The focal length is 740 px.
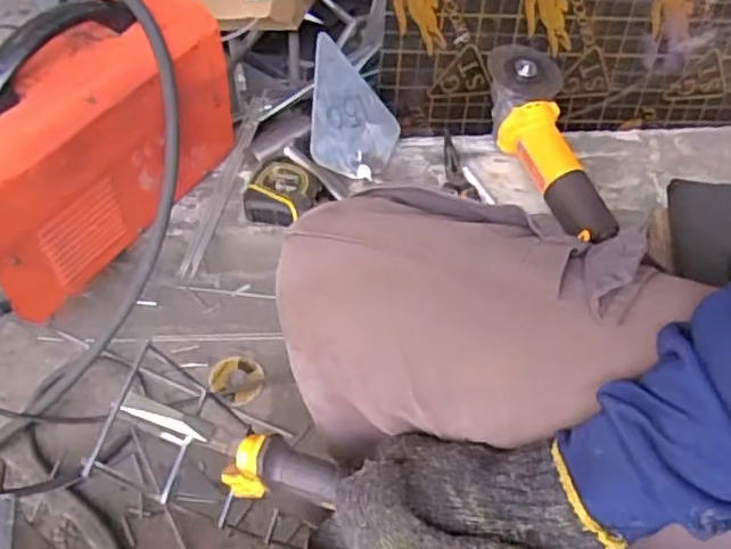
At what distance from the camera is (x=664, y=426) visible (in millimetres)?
294

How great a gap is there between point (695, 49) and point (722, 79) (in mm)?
71

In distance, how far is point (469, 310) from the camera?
13.62 inches

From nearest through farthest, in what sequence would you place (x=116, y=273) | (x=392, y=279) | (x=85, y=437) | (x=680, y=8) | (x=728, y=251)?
(x=392, y=279)
(x=728, y=251)
(x=85, y=437)
(x=116, y=273)
(x=680, y=8)

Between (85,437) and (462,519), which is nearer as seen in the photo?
(462,519)

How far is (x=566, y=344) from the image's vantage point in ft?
1.106

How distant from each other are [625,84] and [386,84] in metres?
0.339

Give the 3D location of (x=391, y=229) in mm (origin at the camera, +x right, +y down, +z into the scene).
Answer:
(13, -22, 367)

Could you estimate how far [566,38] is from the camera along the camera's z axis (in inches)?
39.04

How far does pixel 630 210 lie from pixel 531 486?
66.2 centimetres

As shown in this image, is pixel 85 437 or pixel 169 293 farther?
pixel 169 293

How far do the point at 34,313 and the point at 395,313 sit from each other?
1.689 feet

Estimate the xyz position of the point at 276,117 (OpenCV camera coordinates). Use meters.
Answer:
(-0.151, -0.265, 1.248)

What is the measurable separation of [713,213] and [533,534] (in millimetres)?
429

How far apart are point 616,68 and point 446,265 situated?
791 mm

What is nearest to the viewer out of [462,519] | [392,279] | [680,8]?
[462,519]

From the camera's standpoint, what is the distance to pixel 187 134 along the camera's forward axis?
0.824 m

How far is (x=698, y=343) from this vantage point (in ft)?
0.998

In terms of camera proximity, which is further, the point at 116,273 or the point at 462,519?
the point at 116,273

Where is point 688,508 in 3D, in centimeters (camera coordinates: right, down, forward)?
(12.6, 9.2, 28.8)

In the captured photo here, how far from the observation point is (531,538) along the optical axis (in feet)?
1.024

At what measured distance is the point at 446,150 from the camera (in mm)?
929

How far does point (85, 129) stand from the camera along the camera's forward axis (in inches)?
26.60
